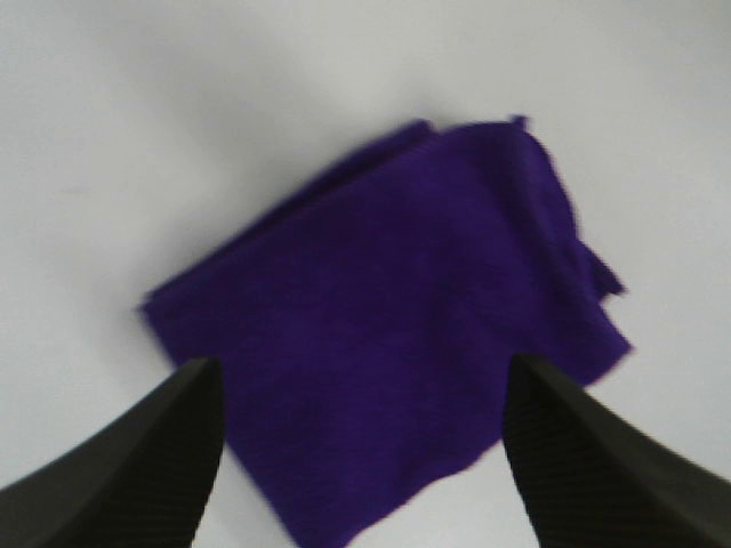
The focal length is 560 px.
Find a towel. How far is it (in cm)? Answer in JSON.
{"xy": [387, 343], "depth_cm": 24.2}
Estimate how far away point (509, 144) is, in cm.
24.8
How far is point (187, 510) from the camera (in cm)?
10.0
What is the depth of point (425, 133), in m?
0.250
